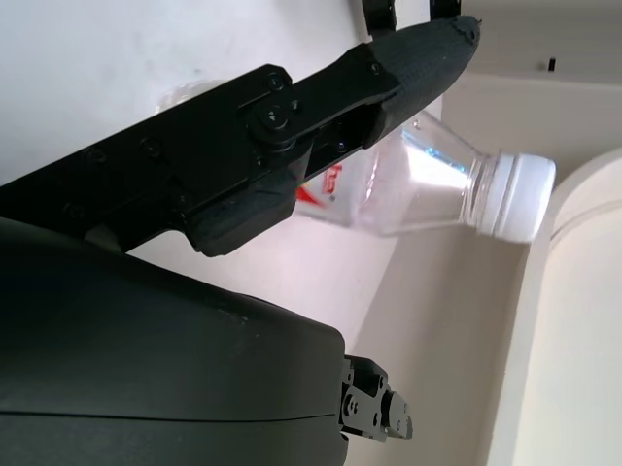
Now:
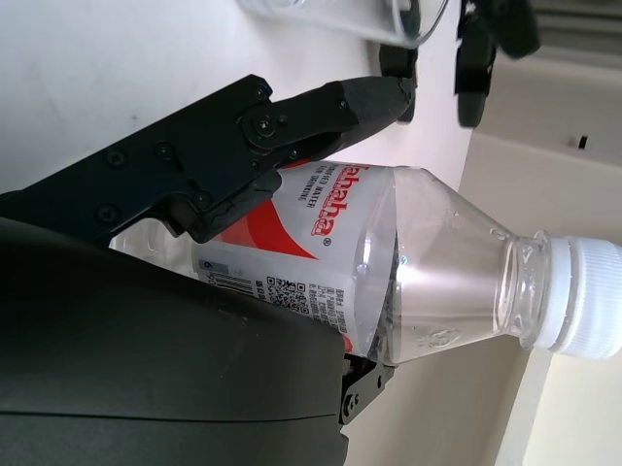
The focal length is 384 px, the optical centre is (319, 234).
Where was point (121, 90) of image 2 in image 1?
[189, 51]
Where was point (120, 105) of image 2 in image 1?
[189, 63]
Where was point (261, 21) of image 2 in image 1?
out of view
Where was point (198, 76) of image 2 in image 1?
[234, 35]
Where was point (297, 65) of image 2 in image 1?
[299, 18]
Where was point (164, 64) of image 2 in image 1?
[212, 28]
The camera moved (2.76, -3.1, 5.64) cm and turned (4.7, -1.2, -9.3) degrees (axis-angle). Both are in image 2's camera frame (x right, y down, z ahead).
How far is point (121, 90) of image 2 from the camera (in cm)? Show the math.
Same point in image 1: (189, 51)
Lens distortion: small
Corrected for the turn = (189, 51) rotated by (-4.7, 1.2, 9.3) degrees = (230, 72)
Disparity in x = 230 - 121 = 109 px
Pixels from centre = 230 - 319 = -89 px
Depth = (focal length * move right - pixels from centre * move ahead) / disparity = (384 * 2.76 - (-89) * 5.64) / 109 = (1059.84 - (-501.96)) / 109 = 1561.8 / 109 = 14.3 cm
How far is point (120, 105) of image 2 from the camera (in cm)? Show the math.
Same point in image 1: (189, 63)
Lens distortion: small
Corrected for the turn = (189, 63) rotated by (-4.7, 1.2, 9.3) degrees = (228, 83)
Disparity in x = 228 - 120 = 108 px
Pixels from centre = 228 - 319 = -91 px
Depth = (focal length * move right - pixels from centre * move ahead) / disparity = (384 * 2.76 - (-91) * 5.64) / 108 = (1059.84 - (-513.24)) / 108 = 1573.08 / 108 = 14.6 cm
